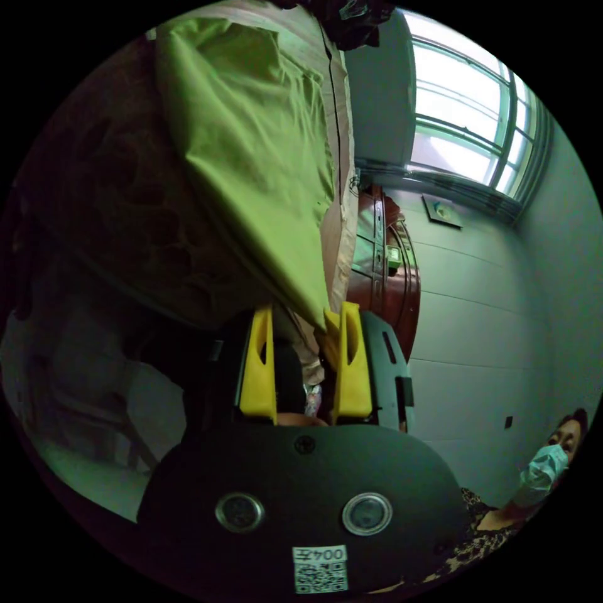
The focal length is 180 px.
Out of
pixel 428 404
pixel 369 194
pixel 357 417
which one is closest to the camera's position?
pixel 357 417

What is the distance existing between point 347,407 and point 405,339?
150.1 cm

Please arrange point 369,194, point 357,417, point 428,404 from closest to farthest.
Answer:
point 357,417
point 428,404
point 369,194

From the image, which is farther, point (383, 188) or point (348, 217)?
point (383, 188)

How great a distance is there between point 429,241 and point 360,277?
1.27 m

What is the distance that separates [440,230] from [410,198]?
0.72m

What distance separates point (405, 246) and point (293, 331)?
1.81 metres

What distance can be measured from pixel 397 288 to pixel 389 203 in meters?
1.34

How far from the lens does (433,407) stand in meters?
1.13

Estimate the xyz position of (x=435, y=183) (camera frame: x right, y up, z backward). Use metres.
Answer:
(2.038, 1.882, -1.847)

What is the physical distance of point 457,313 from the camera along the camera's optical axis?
1.35m

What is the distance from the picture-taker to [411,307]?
4.556 feet

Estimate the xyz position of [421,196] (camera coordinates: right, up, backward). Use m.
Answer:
(1.825, 1.688, -2.048)

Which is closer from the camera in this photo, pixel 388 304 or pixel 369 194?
pixel 388 304

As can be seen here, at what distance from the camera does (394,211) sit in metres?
1.89

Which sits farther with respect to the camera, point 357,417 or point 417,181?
point 417,181

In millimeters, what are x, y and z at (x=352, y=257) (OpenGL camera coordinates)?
(377, 377, -1290)

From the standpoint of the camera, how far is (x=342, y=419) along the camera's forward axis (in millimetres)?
60

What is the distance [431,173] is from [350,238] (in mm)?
2165

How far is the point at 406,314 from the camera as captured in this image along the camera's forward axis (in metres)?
1.37

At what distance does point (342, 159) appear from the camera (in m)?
0.83

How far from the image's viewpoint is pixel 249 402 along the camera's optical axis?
6.2 centimetres

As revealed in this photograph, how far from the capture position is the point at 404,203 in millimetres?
2021
